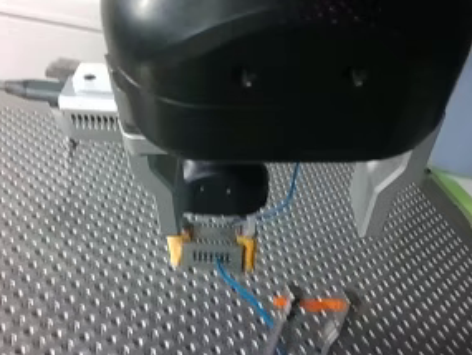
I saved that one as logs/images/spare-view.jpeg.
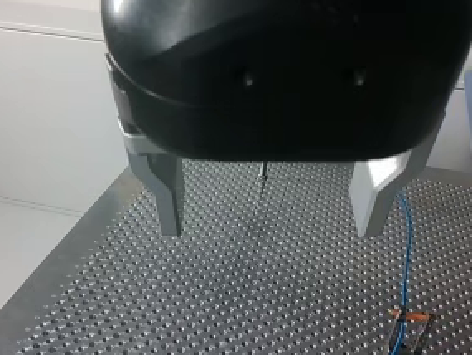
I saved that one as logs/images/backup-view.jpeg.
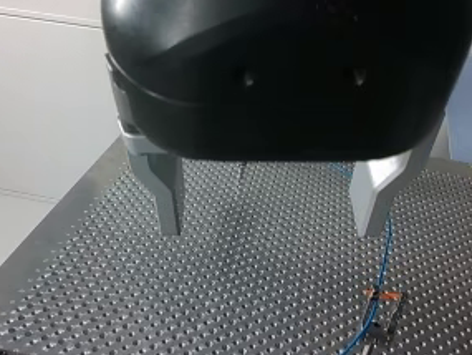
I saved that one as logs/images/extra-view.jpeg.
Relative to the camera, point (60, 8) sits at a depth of 1591 millimetres.
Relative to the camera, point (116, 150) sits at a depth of 943 millimetres.
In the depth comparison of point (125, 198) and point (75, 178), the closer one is point (125, 198).
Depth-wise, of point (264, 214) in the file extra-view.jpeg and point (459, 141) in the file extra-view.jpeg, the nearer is point (264, 214) in the file extra-view.jpeg.
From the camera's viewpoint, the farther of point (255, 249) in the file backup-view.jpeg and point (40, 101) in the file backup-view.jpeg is point (40, 101) in the file backup-view.jpeg.
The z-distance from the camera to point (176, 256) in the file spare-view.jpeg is 367 millimetres.
